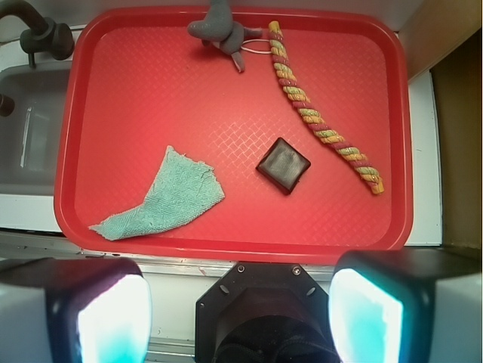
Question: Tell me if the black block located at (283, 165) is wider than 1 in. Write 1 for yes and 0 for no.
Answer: 1

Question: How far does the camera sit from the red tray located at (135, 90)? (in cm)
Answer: 32.8 cm

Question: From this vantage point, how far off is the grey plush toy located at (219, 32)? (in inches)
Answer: 11.3 in

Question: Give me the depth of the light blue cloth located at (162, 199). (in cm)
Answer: 30.8 cm

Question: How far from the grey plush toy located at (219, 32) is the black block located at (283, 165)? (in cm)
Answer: 17.3 cm

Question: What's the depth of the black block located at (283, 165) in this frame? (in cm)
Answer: 29.6 cm

